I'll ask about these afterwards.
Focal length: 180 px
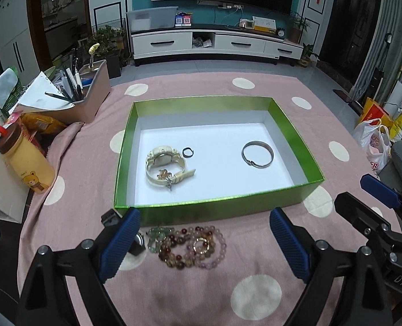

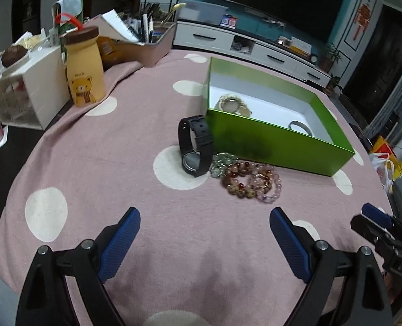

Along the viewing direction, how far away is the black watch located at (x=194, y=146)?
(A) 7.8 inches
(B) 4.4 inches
A
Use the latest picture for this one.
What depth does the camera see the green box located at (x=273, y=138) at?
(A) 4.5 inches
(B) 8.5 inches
B
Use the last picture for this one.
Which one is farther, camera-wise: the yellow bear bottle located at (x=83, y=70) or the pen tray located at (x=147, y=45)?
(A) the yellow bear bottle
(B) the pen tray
B
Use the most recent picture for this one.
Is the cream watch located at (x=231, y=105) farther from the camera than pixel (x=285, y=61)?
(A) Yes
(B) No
B
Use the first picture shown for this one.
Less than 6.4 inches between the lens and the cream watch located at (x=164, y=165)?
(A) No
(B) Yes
A
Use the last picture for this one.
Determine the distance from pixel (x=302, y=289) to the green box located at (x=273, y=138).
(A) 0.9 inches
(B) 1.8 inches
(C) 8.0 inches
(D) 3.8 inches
C
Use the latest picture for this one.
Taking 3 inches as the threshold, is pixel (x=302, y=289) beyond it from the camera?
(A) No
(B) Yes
B
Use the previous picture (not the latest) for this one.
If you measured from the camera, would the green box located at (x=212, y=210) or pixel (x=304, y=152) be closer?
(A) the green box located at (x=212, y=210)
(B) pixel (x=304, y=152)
A
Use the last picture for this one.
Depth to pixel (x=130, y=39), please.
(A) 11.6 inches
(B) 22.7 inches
A
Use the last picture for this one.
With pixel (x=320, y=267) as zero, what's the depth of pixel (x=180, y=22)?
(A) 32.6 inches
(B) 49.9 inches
B
